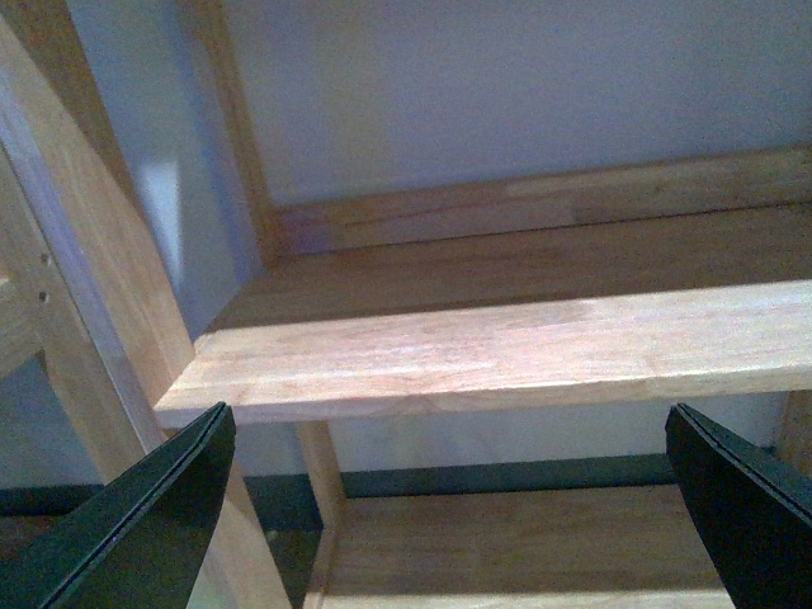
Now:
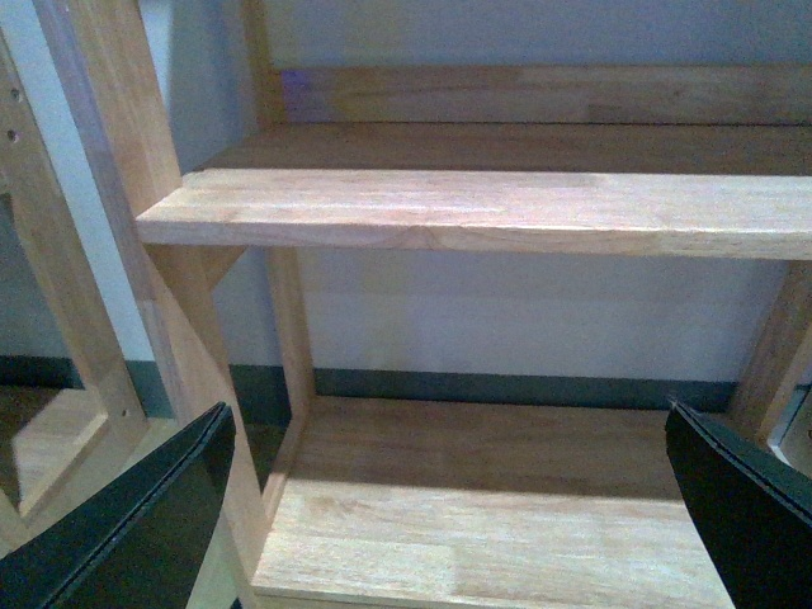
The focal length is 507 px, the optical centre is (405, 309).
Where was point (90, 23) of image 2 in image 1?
[102, 253]
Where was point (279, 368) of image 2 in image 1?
[306, 477]
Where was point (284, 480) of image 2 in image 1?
[321, 599]
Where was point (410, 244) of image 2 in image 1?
[409, 410]
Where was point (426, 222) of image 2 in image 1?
[422, 390]
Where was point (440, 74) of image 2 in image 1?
[429, 197]
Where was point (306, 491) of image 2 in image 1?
[343, 608]
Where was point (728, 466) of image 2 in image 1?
on the gripper
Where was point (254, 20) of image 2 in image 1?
[251, 173]
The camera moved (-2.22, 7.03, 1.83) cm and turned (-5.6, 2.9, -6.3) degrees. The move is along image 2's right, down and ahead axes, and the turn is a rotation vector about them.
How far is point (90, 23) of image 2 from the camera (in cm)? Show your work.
Match in image 1: (102, 253)
Lens distortion: small
With the camera's turn undone = (102, 253) rotated by (5.6, -2.9, 6.3) degrees = (71, 163)
Disparity in y = 163 − 23 = 140 px
Pixels from centre = 163 − 309 = -146 px
Depth = (focal length × move down − pixels from centre × move ahead) ÷ disparity = (507 × 7.03 − (-146) × 1.83) ÷ 140 = (3564.21 − (-267.18)) ÷ 140 = 3831.39 ÷ 140 = 27.4 cm
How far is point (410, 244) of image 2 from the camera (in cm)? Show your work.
Match in image 1: (409, 410)
Lens distortion: small
With the camera's turn undone = (409, 410) rotated by (5.6, -2.9, 6.3) degrees = (375, 358)
Disparity in y = 358 − 244 = 114 px
Pixels from centre = 358 − 309 = 49 px
Depth = (focal length × move down − pixels from centre × move ahead) ÷ disparity = (507 × 7.03 − 49 × 1.83) ÷ 114 = (3564.21 − 89.67) ÷ 114 = 3474.54 ÷ 114 = 30.5 cm
